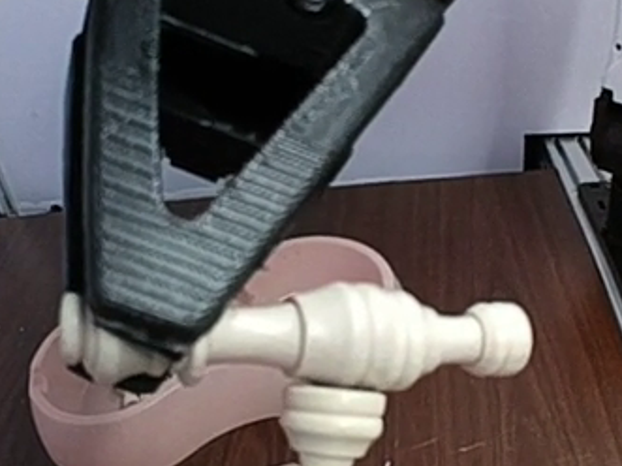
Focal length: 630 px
I want to know how far pixel column 132, row 89 is from the camera. Reply in plain English.
Roughly 8.6 centimeters from the viewpoint.

I want to know how far pixel column 606, row 423 is from the camera. Reply in plain English.
Roughly 38.2 centimeters from the viewpoint.

I want to know how far pixel column 359, row 25 is from the camera. Reply in plain English.
Roughly 10.6 centimeters from the viewpoint.

I want to know how far pixel column 465, row 81 is from the camera. Reply in plain English.
Roughly 68.3 centimeters from the viewpoint.

I want to know how far pixel column 149, row 423 is from the camera. Reply in plain English.
Roughly 40.2 centimeters from the viewpoint.

